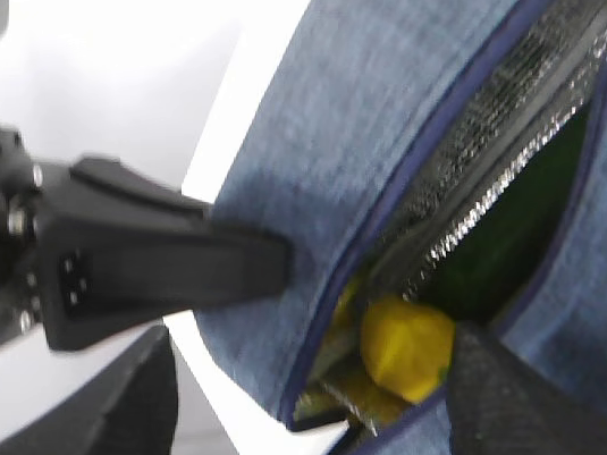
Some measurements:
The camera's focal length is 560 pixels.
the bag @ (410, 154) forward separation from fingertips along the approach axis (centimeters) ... 2.0
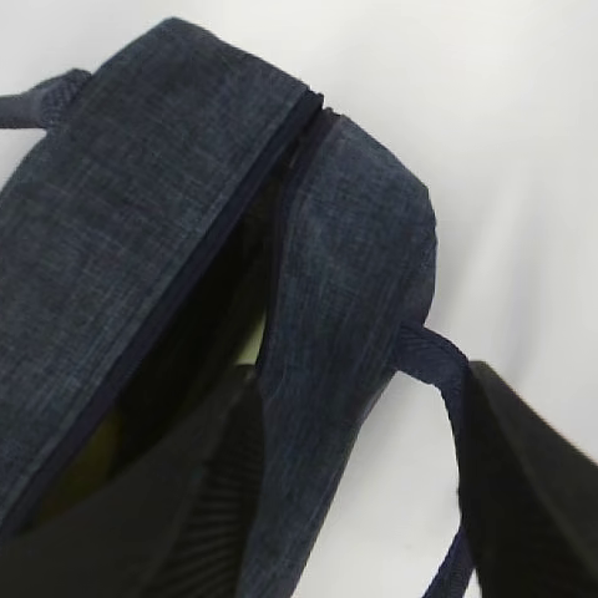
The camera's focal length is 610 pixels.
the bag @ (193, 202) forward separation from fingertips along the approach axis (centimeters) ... 5.6
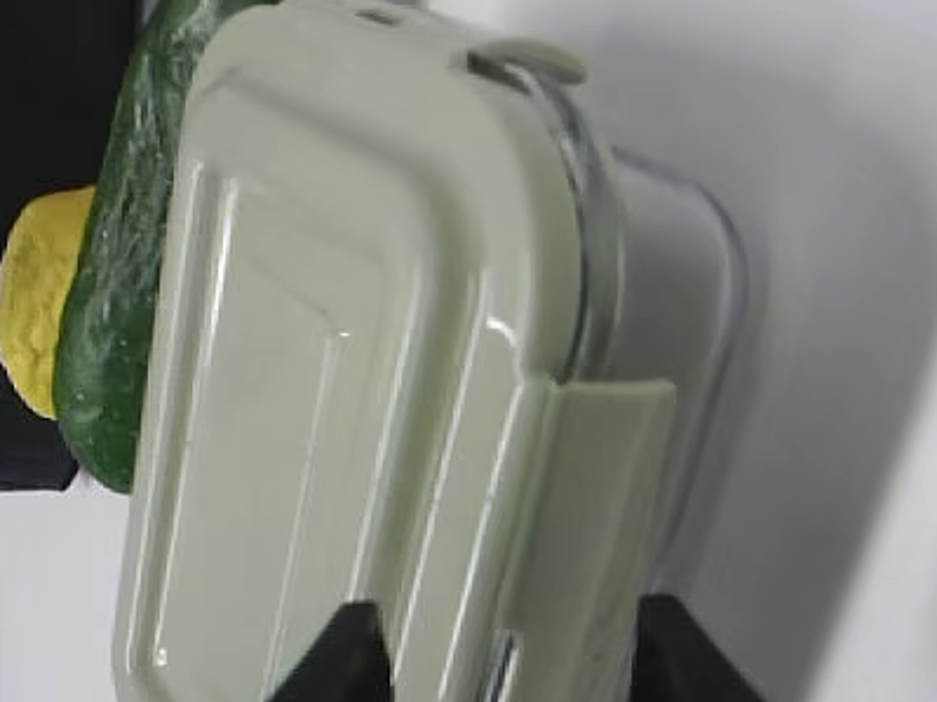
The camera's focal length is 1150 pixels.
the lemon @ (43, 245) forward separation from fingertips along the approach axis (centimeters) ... 19.8
